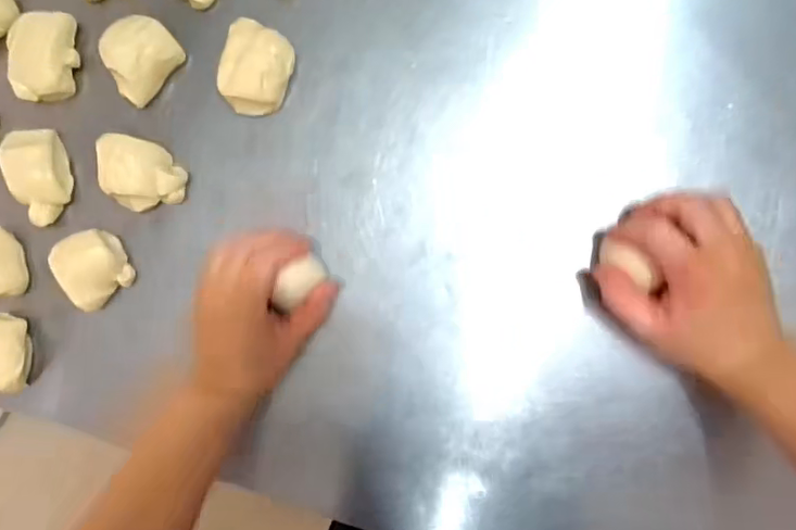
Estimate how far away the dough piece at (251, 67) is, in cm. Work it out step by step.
Edges: (267, 27), (239, 114)
Actual span ≈ 7.2 cm
Span in the image = √((267 - 239)² + (114 - 27)²) = 91 px
Focal length ≈ 620 px
Depth = focal length × actual span / span in the image = 620 × 7.2 / 91 = 49.1 cm
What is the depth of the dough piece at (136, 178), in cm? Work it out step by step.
Edges: (97, 173), (188, 174)
Actual span ≈ 7.4 cm
Span in the image = √((188 - 97)² + (174 - 173)²) = 91 px
Depth = focal length × actual span / span in the image = 620 × 7.4 / 91 = 50.4 cm
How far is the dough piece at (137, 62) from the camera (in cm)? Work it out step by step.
Edges: (108, 26), (166, 83)
Actual span ≈ 6.5 cm
Span in the image = √((166 - 108)² + (83 - 26)²) = 81 px
Depth = focal length × actual span / span in the image = 620 × 6.5 / 81 = 49.8 cm
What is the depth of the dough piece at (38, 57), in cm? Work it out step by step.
Edges: (43, 11), (43, 102)
Actual span ≈ 7.5 cm
Span in the image = 102 - 11 = 91 px
Depth = focal length × actual span / span in the image = 620 × 7.5 / 91 = 51.1 cm
